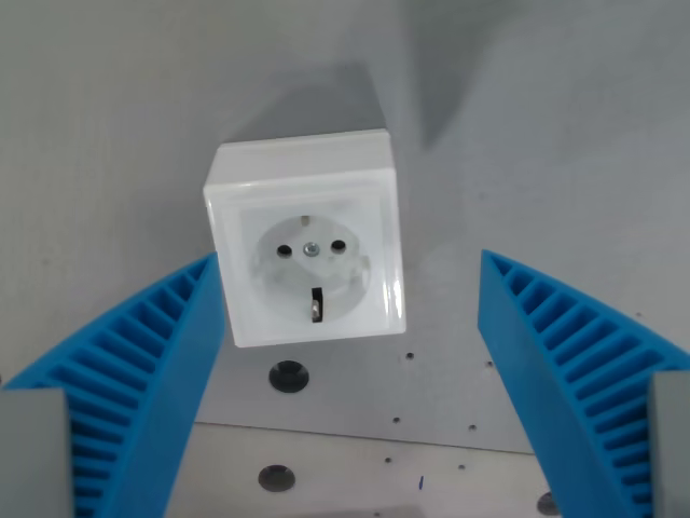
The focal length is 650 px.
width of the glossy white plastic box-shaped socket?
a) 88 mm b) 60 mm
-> b
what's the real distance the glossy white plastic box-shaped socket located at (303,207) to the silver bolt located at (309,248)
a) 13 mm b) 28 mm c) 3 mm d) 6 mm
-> b
